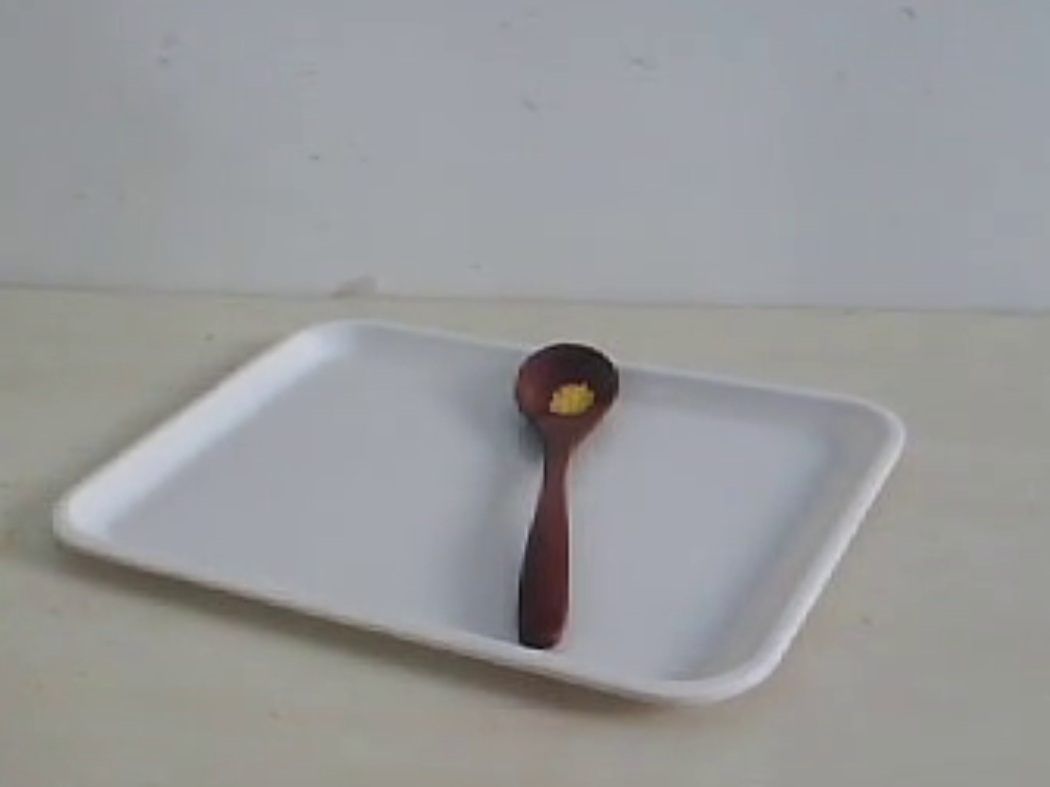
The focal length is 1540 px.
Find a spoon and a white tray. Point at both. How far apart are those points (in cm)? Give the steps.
Spoon: at (570, 385), depth: about 59.3 cm
White tray: at (354, 479), depth: about 56.2 cm
Difference in the image plane: about 8.9 cm
Depth difference = 59.3 - 56.2 = 3.1 cm
Distance = sqrt(difference in the image plane^2 + depth difference^2) = sqrt(8.9^2 + 3.1^2) = 9.4 cm
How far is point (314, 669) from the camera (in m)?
0.467
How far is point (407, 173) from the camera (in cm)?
67.1
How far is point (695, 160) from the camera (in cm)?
63.9
